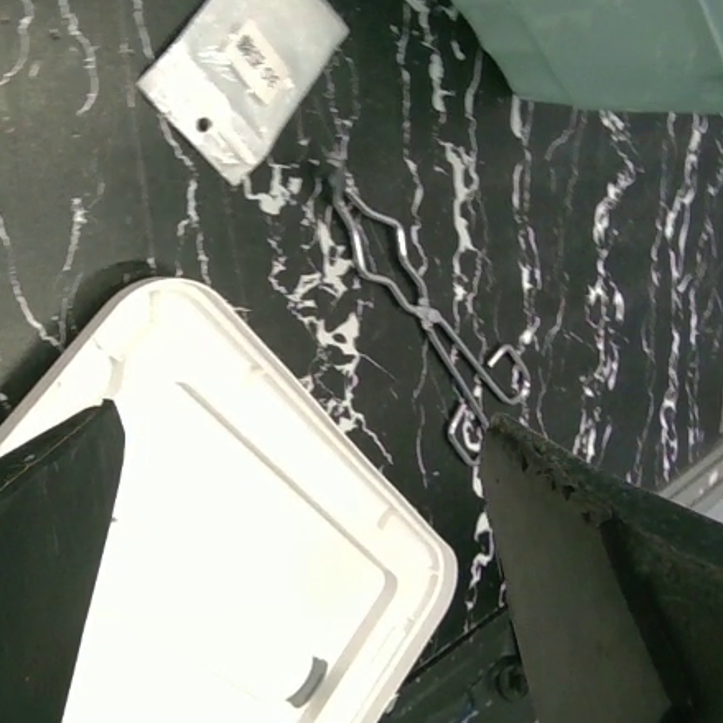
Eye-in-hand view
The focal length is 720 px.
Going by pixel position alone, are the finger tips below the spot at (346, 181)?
yes
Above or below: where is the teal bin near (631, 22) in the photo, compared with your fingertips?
above
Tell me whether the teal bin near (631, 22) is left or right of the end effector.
right
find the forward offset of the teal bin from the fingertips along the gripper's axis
approximately 0.209 m
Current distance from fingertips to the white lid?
approximately 0.236 m
